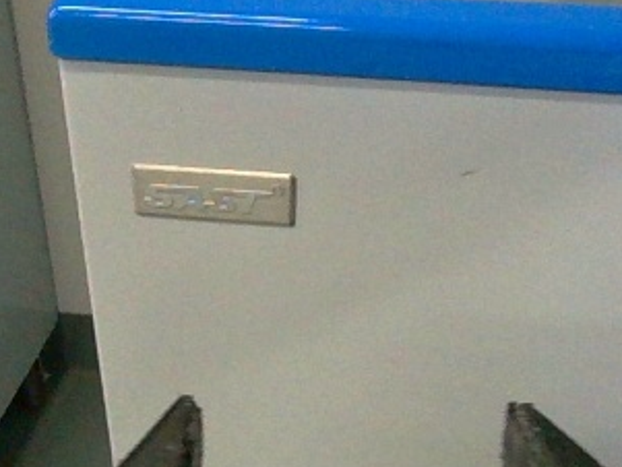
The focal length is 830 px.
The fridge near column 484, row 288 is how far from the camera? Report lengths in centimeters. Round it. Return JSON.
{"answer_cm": 36}
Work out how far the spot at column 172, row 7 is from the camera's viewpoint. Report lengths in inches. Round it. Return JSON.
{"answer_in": 13}
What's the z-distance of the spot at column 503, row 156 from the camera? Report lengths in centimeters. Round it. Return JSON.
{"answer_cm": 33}
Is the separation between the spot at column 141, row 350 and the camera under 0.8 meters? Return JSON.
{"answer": true}
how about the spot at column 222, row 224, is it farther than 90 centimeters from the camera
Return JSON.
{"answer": false}
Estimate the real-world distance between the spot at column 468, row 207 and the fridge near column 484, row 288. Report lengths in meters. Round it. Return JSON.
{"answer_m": 0.04}
